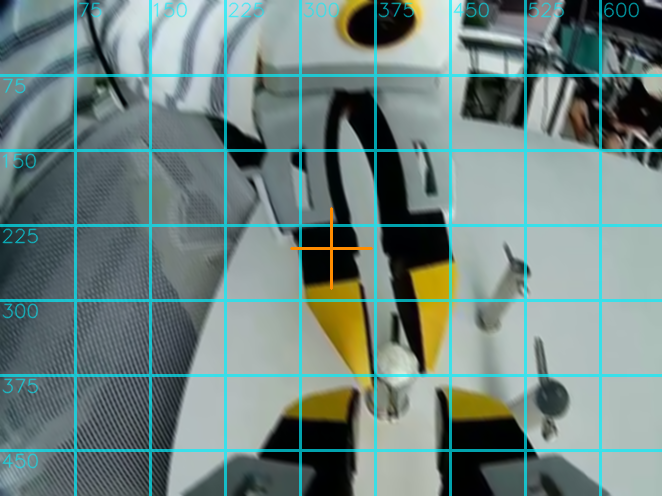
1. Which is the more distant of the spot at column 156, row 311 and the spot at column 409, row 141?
the spot at column 156, row 311
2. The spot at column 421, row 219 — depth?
about 11.4 cm
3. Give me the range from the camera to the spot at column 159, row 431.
about 16.9 cm
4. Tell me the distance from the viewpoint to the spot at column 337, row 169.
about 11.9 cm
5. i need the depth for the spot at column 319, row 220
about 10.9 cm
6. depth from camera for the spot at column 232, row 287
about 23.5 cm
